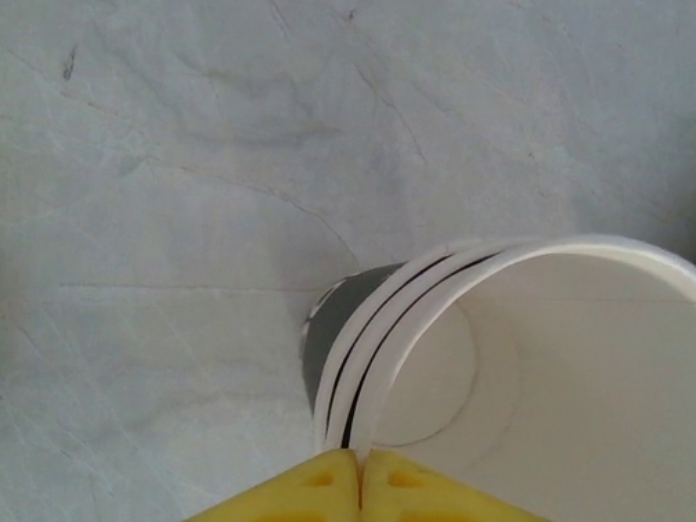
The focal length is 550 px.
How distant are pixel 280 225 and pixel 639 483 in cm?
15.7

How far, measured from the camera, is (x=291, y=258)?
0.754 feet

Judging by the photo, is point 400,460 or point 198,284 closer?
point 400,460

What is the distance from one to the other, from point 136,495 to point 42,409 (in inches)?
1.96

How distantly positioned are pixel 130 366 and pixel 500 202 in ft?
0.579

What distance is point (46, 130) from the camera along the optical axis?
0.205 metres

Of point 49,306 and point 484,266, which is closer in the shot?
point 484,266

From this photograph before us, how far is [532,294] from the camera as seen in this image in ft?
0.499

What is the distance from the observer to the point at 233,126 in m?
0.223

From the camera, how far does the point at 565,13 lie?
26.2cm

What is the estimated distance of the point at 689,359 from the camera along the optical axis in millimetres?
116

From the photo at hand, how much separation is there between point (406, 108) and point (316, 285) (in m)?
0.088

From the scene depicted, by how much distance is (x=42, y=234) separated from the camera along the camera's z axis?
205 millimetres

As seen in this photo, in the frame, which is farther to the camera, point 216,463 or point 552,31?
point 552,31

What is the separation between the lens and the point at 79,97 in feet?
0.681

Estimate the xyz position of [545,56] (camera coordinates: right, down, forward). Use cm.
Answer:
(9.5, -9.8, 25.9)

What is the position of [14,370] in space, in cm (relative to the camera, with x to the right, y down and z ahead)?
(-12.5, 4.1, 20.3)

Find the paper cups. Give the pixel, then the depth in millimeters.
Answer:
[587, 414], 144 millimeters
